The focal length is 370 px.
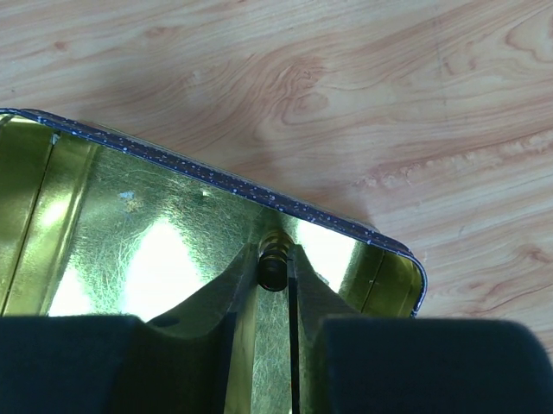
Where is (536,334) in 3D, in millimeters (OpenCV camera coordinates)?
(144, 71, 200)

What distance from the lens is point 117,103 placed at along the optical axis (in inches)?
7.05

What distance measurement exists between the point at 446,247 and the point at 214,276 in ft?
0.397

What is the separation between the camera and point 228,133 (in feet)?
0.596

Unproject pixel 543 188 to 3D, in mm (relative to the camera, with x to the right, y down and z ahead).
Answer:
(140, -10, 189)

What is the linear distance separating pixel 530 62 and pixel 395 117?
0.074 metres

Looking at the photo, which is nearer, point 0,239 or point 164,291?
point 0,239

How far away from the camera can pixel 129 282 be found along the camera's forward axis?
188 mm

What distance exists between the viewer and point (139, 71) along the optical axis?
177mm

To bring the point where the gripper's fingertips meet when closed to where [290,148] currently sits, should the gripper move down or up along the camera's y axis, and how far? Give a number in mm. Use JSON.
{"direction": "up", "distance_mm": 47}

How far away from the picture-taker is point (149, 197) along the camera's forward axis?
182mm

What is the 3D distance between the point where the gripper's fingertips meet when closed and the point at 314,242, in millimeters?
41

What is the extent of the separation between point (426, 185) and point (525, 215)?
0.057 meters

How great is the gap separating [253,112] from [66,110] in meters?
0.089

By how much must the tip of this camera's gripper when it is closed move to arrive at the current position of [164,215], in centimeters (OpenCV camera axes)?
(-5.4, -1.5, 3.5)

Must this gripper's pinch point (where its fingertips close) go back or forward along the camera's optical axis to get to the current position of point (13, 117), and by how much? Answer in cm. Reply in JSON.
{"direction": "back", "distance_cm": 2.0}

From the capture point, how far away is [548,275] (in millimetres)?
195

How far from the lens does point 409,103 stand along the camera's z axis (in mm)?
182

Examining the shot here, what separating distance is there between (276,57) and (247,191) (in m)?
0.081

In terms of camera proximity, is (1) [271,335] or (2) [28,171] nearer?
(2) [28,171]

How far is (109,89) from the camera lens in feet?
0.584

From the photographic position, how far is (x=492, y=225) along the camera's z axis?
0.191m

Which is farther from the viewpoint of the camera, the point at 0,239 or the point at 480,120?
the point at 480,120

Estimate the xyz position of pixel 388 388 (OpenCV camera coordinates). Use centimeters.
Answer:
(0.9, 1.5, 3.0)

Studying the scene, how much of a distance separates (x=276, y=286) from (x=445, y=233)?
10.3cm
